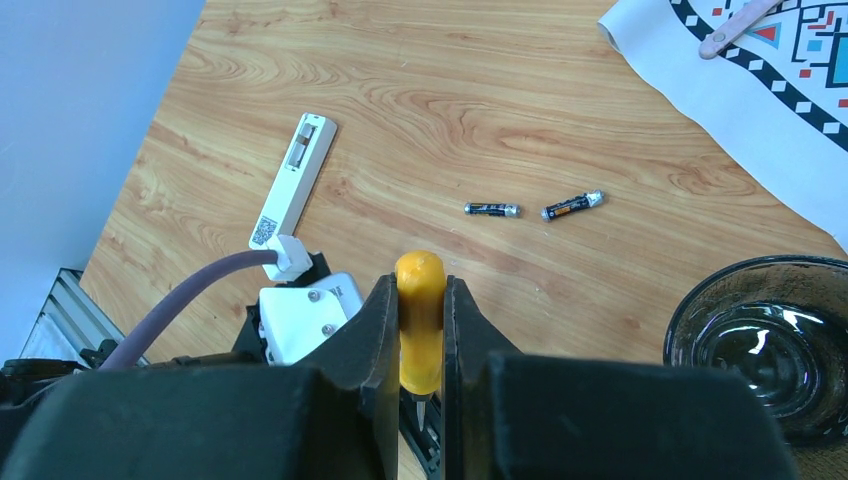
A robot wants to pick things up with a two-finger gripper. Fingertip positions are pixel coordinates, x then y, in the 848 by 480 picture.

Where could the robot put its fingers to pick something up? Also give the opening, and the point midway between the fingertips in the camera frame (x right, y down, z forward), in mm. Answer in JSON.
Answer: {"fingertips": [[490, 230], [496, 193]], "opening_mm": 30, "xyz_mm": [57, -20, 330]}

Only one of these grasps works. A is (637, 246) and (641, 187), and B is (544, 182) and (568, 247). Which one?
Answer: B

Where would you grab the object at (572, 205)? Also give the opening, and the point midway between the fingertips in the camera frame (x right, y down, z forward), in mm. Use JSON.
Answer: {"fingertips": [[568, 186], [579, 228]], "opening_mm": 32, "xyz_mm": [108, -21, 301]}

